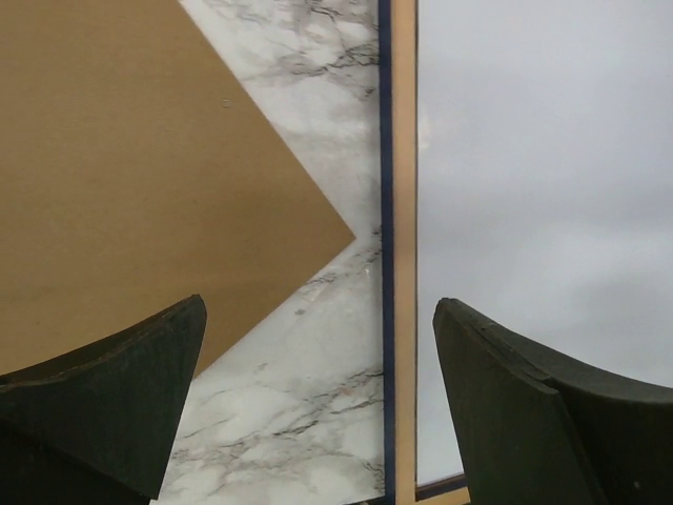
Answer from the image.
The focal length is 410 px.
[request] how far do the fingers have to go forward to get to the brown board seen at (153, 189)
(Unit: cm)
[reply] The remaining forward travel before the fingers are even with the brown board seen at (153, 189) is 9.0 centimetres.
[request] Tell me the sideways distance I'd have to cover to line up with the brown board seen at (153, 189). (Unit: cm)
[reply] Compared with the fingertips, the brown board seen at (153, 189) sits off to the side by 9.5 centimetres left.
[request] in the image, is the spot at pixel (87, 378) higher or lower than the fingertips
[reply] The spot at pixel (87, 378) is lower in the image.
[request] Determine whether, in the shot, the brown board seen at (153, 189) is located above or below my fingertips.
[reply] The brown board seen at (153, 189) appears above the fingertips in the shot.
